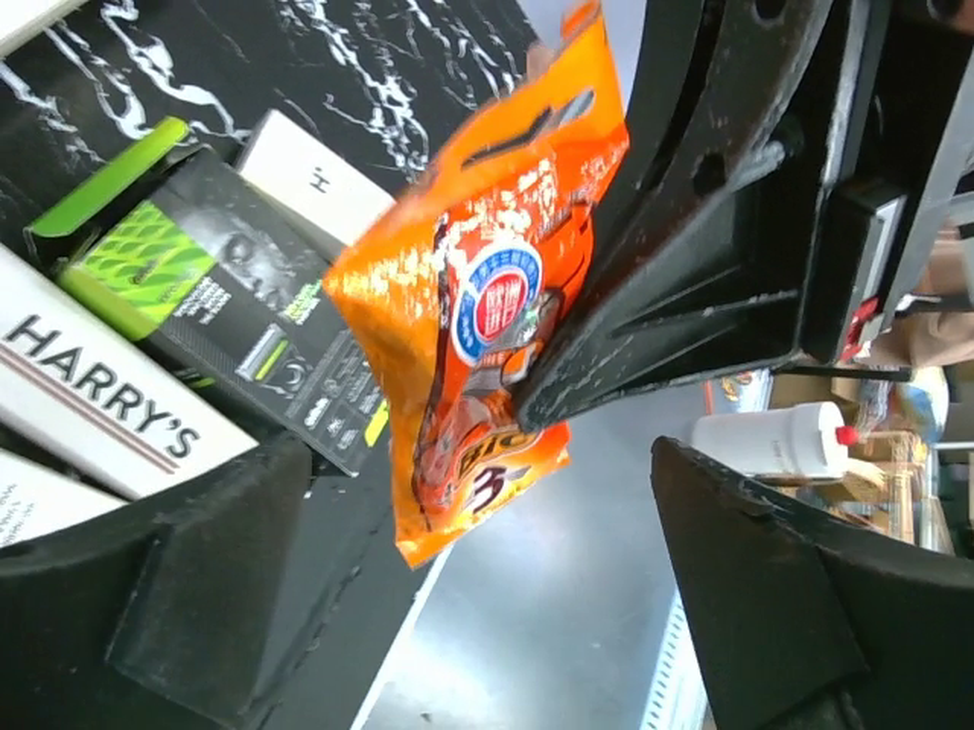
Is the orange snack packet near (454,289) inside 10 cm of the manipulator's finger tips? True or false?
true

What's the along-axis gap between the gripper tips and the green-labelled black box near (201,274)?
about 15.4 cm

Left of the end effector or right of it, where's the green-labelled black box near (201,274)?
left

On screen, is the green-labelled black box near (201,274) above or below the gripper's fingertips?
above

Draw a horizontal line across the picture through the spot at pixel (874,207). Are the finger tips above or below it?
below

